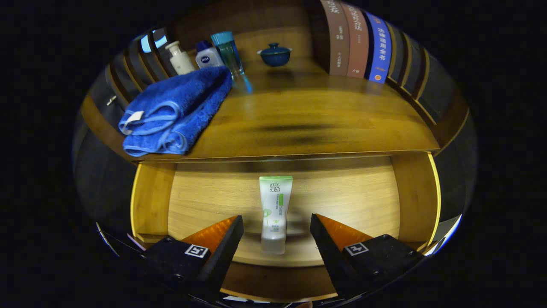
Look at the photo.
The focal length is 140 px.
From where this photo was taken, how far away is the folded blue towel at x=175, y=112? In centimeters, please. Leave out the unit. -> 11.4
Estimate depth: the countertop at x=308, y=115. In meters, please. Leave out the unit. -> 0.150
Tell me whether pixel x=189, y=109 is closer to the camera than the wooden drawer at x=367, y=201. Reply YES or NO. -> YES.
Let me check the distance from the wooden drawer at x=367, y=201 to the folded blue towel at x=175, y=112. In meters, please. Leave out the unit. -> 0.304
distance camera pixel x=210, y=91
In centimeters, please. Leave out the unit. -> 15.5
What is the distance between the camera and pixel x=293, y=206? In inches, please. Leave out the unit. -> 8.1
